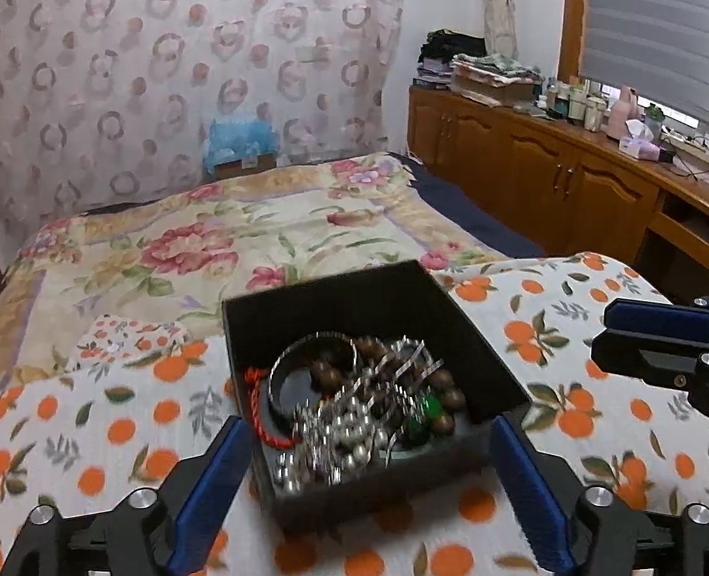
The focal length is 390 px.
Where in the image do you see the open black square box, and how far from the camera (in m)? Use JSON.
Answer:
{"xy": [423, 294], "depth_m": 0.247}

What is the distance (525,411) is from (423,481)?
0.193 ft

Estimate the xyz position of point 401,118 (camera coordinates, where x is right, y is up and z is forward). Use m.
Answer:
(0.271, 1.018, 2.131)

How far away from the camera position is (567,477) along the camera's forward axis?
0.245ft

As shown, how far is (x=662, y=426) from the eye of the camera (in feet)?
0.654

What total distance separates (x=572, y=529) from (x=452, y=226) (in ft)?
3.385

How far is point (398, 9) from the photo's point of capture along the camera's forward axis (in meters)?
1.701

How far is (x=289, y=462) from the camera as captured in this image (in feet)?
0.595

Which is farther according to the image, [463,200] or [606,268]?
[463,200]

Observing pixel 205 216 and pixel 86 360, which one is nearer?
pixel 86 360

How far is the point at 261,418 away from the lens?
216 mm

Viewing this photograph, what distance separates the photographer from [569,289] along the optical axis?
32.4cm

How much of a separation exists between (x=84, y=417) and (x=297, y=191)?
1.095 metres

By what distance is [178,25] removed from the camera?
1378 millimetres

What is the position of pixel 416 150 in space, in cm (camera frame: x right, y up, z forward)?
(35.9, 82.5, 218.1)

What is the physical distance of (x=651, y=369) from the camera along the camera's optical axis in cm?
10.6

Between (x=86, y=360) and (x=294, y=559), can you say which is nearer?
(x=294, y=559)

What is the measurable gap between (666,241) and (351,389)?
53.16 inches
